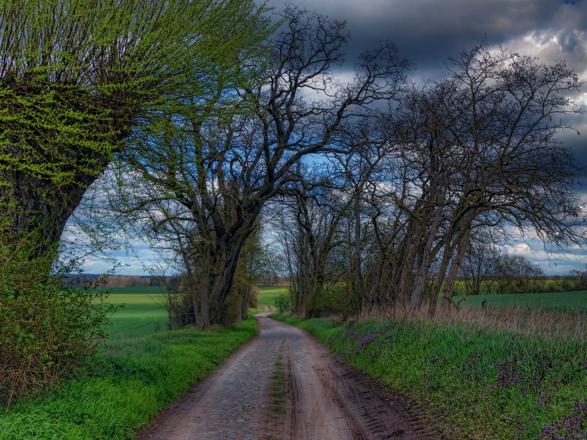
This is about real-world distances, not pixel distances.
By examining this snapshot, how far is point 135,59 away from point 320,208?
2301cm

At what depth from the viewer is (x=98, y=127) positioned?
603cm

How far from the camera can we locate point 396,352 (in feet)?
28.1

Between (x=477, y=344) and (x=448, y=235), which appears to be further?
(x=448, y=235)

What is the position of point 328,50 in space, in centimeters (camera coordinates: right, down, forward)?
(153, -730, 1642)

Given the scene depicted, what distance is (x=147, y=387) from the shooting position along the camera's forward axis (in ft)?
22.6

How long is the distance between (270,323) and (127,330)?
540 inches

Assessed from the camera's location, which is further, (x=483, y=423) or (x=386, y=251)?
(x=386, y=251)

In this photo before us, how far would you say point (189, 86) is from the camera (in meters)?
5.77

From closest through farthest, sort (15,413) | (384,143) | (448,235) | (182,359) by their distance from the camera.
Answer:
(15,413), (182,359), (448,235), (384,143)

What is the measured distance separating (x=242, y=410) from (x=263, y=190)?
973 cm

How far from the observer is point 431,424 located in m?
5.53

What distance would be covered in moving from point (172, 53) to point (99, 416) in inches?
204

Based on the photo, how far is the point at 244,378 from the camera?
9817 mm

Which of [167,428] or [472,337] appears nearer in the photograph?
[167,428]

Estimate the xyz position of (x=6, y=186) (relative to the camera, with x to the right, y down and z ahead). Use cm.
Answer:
(-408, -47, 554)

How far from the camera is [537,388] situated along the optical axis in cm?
479

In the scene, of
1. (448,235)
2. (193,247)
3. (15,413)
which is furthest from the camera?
(193,247)

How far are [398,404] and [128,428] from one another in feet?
14.4

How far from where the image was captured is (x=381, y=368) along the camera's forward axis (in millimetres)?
8684

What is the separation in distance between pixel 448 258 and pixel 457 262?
321mm

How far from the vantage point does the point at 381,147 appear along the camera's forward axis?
14.9m

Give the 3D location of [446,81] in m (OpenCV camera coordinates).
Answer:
(5.29, -4.77, 13.03)
